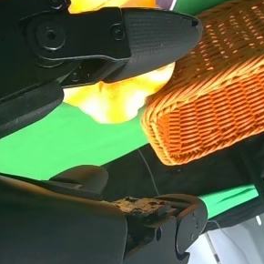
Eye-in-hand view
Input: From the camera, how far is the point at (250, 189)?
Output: Around 35 inches.
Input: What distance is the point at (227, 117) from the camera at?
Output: Around 17 inches.
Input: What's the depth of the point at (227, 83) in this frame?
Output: Around 11 inches.
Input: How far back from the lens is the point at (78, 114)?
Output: Around 16 inches.
